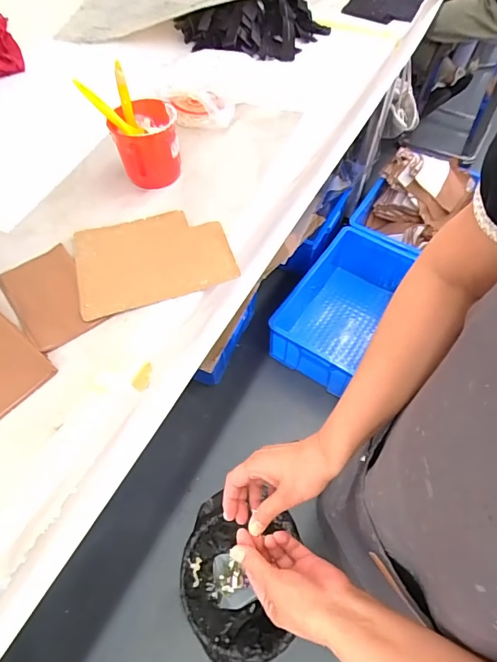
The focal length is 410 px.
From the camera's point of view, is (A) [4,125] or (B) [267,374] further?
(B) [267,374]

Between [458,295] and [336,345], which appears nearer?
[458,295]

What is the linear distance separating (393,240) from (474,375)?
1.434 metres

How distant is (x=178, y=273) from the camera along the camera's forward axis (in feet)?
2.121

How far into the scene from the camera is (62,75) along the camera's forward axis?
106.9cm

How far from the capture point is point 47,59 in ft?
3.488

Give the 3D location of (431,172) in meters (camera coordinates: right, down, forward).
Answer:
(0.717, -0.619, 1.605)

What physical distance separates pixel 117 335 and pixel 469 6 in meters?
1.820

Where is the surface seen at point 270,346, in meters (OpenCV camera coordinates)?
(0.075, 0.054, 1.422)

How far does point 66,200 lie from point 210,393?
0.787m

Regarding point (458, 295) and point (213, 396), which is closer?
point (458, 295)

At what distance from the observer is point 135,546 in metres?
1.150

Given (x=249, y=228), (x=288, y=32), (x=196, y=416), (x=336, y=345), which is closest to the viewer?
(x=249, y=228)

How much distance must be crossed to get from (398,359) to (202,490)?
3.310 feet

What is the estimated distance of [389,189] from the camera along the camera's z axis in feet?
5.374

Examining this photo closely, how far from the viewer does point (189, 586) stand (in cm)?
88.0

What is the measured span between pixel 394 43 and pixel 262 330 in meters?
0.910

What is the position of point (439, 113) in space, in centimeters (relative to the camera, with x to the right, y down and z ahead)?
(101.6, -115.8, 218.3)

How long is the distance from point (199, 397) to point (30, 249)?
2.510 ft

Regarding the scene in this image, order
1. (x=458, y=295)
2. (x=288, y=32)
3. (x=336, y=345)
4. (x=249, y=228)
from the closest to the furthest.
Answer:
1. (x=458, y=295)
2. (x=249, y=228)
3. (x=288, y=32)
4. (x=336, y=345)

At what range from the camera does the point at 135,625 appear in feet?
3.527

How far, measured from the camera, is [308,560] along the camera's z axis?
417mm

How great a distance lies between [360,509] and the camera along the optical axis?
1.303 ft
